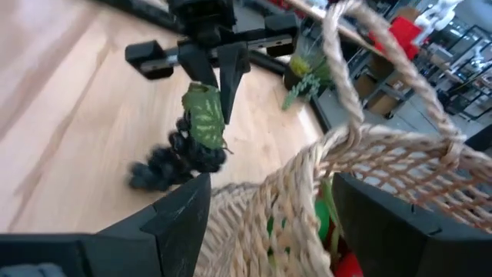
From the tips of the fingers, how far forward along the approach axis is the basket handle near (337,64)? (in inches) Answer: 3.8 in
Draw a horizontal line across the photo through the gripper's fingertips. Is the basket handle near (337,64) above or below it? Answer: Above
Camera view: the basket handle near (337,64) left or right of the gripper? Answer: Right
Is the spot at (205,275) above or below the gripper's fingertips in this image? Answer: Below
